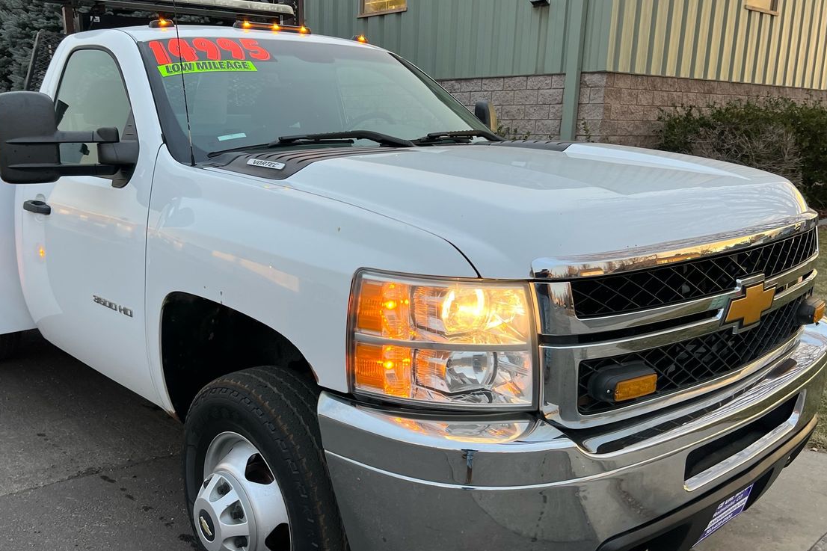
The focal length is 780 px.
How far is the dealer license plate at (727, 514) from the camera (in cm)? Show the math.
Opposite edges: (751, 484), (696, 544)
Actual size ≈ 25.6 cm
Size in the image = √((751 - 696)² + (544 - 484)²) = 81 px
Distance from the camera = focal length × actual size / size in the image = 780 × 25.6 / 81 = 246.5 cm
